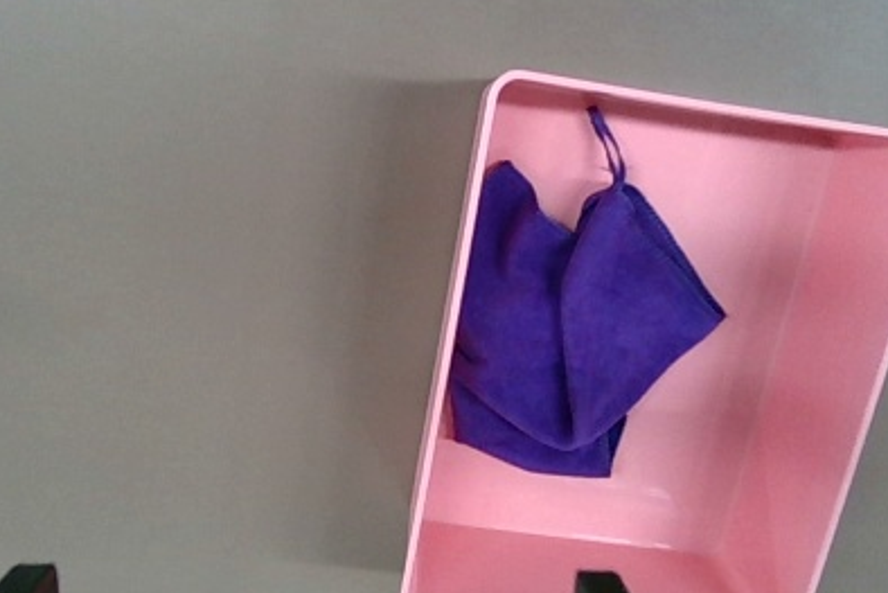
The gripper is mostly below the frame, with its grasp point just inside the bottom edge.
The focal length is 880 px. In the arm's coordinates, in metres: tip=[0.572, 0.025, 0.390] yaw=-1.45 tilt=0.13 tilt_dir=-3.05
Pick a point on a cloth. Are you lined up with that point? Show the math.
Cloth: at (575, 325)
Where the gripper would land: (362, 214)
Gap right in the image ≈ 0.130 m
Gap up in the image ≈ -0.067 m
Image right, in the arm's axes = (cos(yaw), sin(yaw)) = (cos(-1.45), sin(-1.45)) = (0.121, -0.993)
Image up, in the arm's axes = (-sin(yaw), cos(yaw)) = (0.993, 0.121)
Move = gap right * image right + gap up * image up = 0.130 * (0.121, -0.993) + (-0.067) * (0.993, 0.121) = (-0.051, -0.137) m
New position = tip + move = (0.572, 0.025) + (-0.051, -0.137) = (0.521, -0.112) m
Distance to move = sqrt((-0.051)^2 + (-0.137)^2) = 0.146 m
Lined up (within 0.02 m)? 0.146 >= 0.02, so no
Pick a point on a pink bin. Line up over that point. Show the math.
Pink bin: at (830, 404)
Where the gripper would land: (362, 214)
Gap right in the image ≈ 0.277 m
Gap up in the image ≈ -0.108 m
Image right, in the arm's axes = (cos(yaw), sin(yaw)) = (cos(-1.45), sin(-1.45)) = (0.121, -0.993)
Image up, in the arm's axes = (-sin(yaw), cos(yaw)) = (0.993, 0.121)
Move = gap right * image right + gap up * image up = 0.277 * (0.121, -0.993) + (-0.108) * (0.993, 0.121) = (-0.074, -0.288) m
New position = tip + move = (0.572, 0.025) + (-0.074, -0.288) = (0.498, -0.263) m
Distance to move = sqrt((-0.074)^2 + (-0.288)^2) = 0.297 m
Lined up before moving (within 0.02 m)? 0.297 >= 0.02, so no
